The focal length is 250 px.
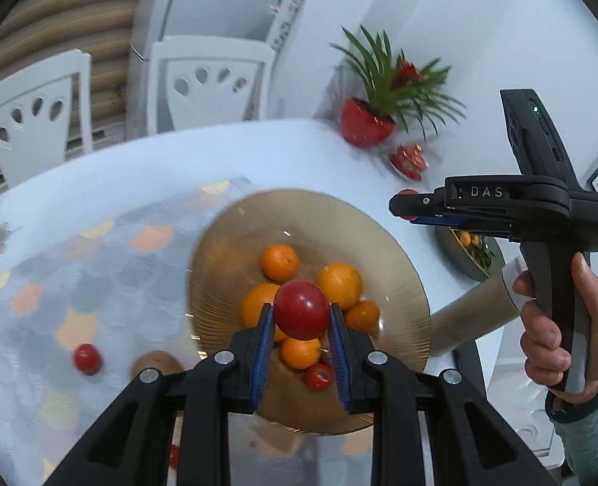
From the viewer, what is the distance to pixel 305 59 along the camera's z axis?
0.590 meters

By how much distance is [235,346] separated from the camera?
88 mm

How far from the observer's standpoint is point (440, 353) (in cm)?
31.1

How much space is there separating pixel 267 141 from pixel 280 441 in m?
0.523

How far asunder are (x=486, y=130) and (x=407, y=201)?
0.576m

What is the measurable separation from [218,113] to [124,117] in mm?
1093

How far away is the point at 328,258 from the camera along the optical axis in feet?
1.116

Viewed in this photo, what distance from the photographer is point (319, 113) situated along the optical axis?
0.662 meters

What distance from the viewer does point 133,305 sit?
21.4 cm

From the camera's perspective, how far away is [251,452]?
0.567ft

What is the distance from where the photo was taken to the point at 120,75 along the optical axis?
91.4 cm

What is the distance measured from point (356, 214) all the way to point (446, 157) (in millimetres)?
488

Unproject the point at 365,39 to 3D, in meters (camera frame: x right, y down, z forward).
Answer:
(0.175, -0.542, 0.484)

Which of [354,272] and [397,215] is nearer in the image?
[397,215]

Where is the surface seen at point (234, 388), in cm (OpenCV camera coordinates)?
(-2.0, 4.5, 6.6)

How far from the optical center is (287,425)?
151mm

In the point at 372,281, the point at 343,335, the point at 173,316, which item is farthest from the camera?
the point at 372,281

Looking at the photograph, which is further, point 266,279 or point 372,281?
point 372,281

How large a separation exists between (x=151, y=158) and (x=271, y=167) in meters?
0.222

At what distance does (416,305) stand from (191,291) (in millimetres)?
253

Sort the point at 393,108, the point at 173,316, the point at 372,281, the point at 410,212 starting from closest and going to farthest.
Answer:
the point at 410,212
the point at 173,316
the point at 372,281
the point at 393,108

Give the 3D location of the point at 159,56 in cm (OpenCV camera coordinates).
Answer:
(-33.1, -44.6, 39.8)

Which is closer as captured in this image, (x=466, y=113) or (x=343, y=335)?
(x=343, y=335)
